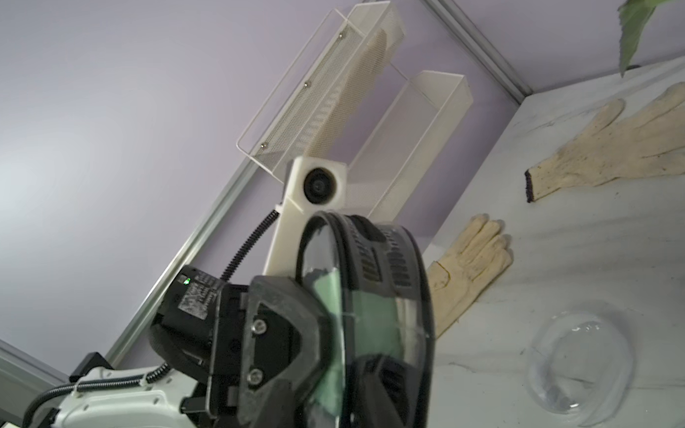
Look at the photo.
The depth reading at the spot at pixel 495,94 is 0.778 m.
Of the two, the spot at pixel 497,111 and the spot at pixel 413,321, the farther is the spot at pixel 497,111.
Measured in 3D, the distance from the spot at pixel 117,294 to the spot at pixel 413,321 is 0.692 m.
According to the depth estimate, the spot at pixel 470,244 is 0.609 m from the camera.
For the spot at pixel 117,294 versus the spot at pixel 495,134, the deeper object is the spot at pixel 495,134.
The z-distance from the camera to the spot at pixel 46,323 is 0.590 m.
